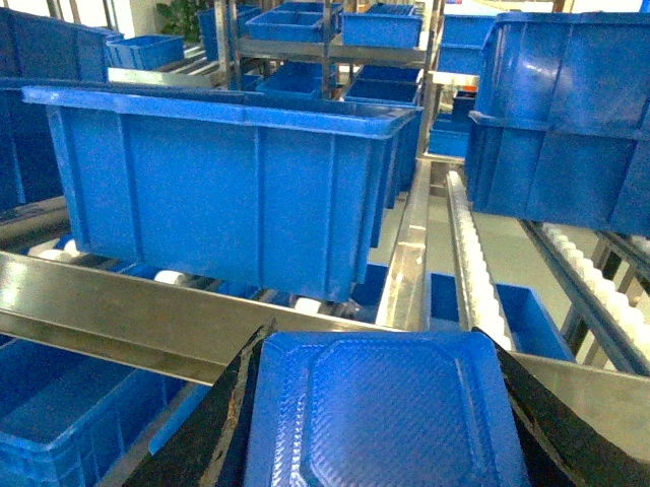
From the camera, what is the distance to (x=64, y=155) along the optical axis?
395 mm

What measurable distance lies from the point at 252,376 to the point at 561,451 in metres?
0.050

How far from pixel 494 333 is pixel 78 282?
0.389 meters

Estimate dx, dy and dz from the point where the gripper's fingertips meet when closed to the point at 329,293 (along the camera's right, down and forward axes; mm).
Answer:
(-13, 15, 289)

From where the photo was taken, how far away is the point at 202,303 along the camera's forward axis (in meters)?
0.353

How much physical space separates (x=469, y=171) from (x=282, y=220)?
524 mm

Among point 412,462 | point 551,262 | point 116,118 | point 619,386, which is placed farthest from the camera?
point 551,262

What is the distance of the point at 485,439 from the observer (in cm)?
7.3

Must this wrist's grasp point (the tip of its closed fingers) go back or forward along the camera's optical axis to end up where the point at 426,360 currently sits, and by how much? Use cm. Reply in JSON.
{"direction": "back", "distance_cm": 3.0}

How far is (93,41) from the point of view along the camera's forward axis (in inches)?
48.95

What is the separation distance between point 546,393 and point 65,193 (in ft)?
1.546

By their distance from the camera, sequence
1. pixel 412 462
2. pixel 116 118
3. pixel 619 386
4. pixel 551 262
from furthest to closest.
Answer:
pixel 551 262 > pixel 116 118 > pixel 619 386 > pixel 412 462

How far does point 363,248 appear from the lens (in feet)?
1.257

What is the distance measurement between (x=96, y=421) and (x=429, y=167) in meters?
0.832

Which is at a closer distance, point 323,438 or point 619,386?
point 323,438

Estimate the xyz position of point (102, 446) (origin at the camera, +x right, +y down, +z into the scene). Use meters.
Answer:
(-0.420, 0.352, 0.743)

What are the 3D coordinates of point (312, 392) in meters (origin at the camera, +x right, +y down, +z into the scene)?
(-0.003, 0.023, 0.067)

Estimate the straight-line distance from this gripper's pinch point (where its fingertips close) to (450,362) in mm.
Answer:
32

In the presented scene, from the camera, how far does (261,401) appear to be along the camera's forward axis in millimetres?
69

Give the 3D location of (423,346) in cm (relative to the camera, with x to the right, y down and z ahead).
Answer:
(1.5, 1.6, 7.1)

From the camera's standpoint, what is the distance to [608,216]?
2.287 feet

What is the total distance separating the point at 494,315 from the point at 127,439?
0.751 metres

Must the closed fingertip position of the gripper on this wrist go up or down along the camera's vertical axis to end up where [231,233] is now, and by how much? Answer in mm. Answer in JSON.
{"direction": "up", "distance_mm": 42}

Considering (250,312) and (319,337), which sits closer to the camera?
(319,337)

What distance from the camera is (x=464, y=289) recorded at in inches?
18.58

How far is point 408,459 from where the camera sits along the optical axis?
0.203 ft

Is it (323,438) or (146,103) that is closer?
(323,438)
